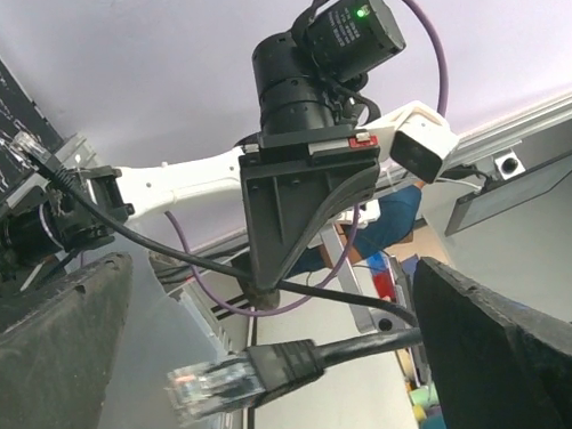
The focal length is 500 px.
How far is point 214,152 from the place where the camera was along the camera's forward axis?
2.785 ft

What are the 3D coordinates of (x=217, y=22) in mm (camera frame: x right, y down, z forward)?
(-104, -292, 739)

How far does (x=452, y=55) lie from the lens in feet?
2.539

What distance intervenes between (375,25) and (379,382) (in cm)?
275.1

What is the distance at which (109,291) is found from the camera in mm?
128

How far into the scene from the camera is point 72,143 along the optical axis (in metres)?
0.798

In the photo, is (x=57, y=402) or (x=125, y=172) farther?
(x=125, y=172)

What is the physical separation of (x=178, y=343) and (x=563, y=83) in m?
0.786

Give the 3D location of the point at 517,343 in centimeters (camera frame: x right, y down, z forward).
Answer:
(4.0, 2.2, 8.6)

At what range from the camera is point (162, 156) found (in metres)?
0.851

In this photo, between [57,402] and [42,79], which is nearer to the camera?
[57,402]

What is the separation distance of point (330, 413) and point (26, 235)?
2.514m

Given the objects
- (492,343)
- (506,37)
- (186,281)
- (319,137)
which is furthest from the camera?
(186,281)

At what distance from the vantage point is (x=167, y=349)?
0.833 m

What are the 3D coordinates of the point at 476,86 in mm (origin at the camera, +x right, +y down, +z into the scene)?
(310, -209, 801)

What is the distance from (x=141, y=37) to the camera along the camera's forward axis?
747mm

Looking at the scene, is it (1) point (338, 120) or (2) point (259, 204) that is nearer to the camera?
(2) point (259, 204)

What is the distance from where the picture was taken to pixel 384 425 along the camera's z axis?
263.0cm

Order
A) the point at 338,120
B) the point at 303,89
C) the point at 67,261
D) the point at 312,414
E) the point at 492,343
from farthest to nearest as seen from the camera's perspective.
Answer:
the point at 312,414 → the point at 67,261 → the point at 338,120 → the point at 303,89 → the point at 492,343

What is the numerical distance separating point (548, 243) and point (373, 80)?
326.4cm

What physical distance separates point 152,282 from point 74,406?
79.7 centimetres

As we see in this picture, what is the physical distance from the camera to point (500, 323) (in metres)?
0.092

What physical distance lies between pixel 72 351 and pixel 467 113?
32.39 inches
